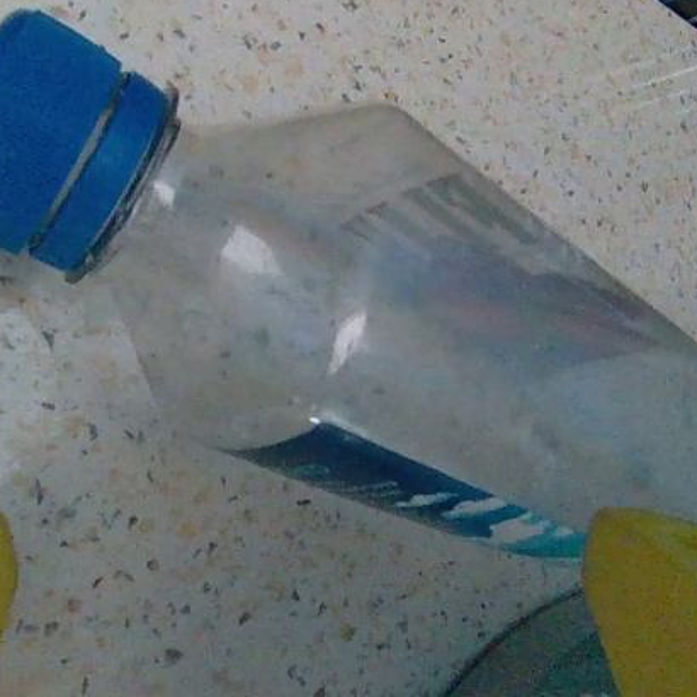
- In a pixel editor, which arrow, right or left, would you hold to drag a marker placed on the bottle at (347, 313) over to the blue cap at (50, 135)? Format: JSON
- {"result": "left"}
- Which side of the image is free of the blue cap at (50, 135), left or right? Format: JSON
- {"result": "right"}
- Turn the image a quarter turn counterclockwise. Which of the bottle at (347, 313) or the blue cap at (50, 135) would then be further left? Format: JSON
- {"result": "the blue cap"}
